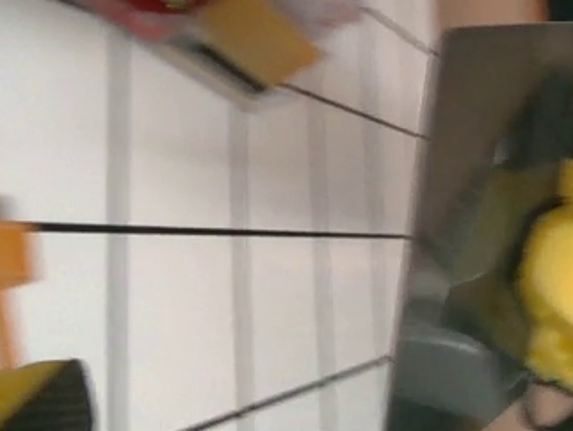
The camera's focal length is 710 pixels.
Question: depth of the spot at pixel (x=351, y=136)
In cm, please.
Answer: 55.8

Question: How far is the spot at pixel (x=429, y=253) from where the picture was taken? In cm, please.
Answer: 11.9

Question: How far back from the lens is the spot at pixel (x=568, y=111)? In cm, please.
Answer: 13.3

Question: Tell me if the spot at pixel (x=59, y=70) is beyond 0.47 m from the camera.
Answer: no

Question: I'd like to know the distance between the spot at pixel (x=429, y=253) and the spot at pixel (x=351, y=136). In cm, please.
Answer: 44.5

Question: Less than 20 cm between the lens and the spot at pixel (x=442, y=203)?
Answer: yes

